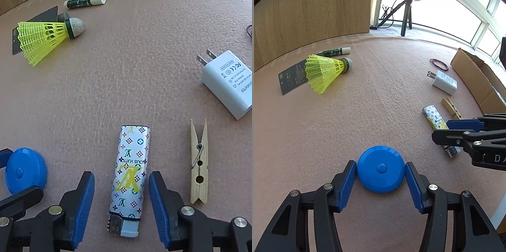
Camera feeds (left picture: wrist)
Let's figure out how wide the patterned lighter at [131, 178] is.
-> 0.9 inches
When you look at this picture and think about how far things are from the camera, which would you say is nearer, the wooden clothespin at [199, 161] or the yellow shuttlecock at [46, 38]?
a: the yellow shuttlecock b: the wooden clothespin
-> b: the wooden clothespin
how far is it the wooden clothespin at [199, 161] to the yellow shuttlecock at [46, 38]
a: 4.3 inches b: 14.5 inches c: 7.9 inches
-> c: 7.9 inches
